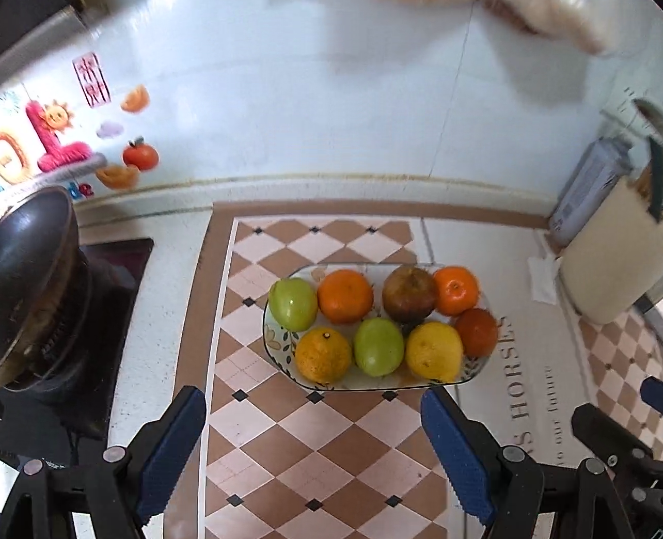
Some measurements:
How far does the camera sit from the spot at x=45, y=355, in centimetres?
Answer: It's 26cm away.
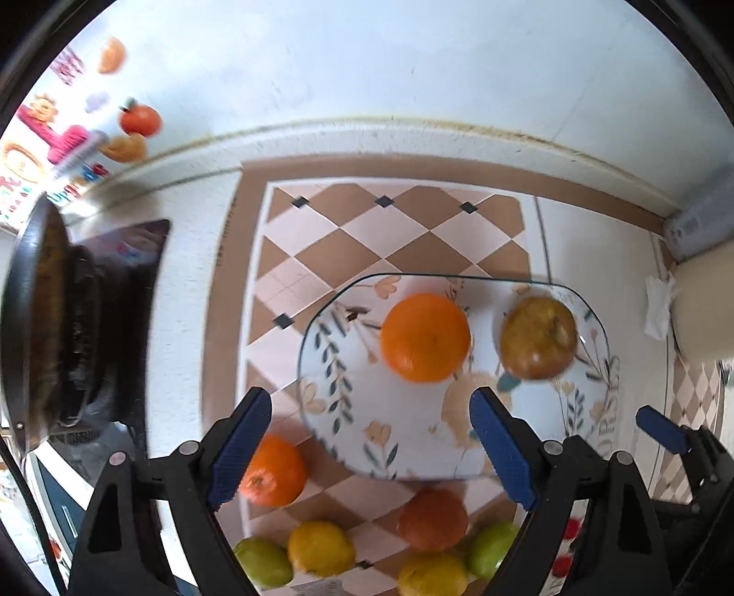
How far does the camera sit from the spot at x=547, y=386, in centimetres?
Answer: It's 21cm away.
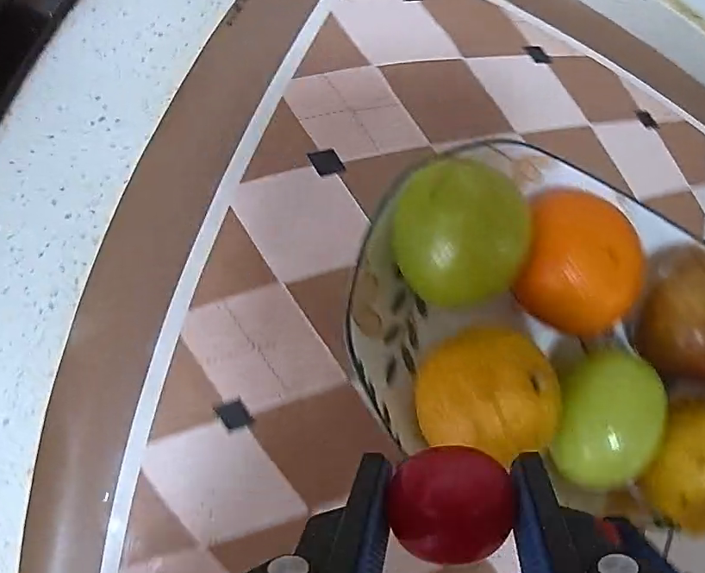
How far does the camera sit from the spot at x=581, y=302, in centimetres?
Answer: It's 20cm away.
